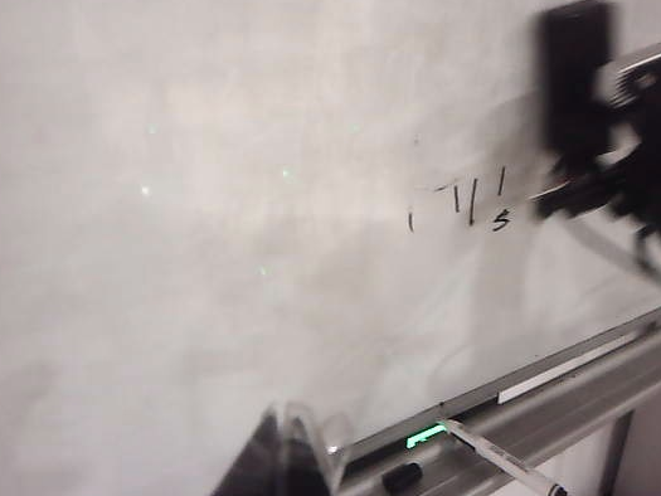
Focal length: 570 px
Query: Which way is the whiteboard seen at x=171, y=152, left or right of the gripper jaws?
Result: Left
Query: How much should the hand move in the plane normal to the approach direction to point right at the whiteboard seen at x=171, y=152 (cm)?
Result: Left: 8.3 cm, down: 4.9 cm
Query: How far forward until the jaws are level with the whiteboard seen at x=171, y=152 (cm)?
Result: 22.6 cm
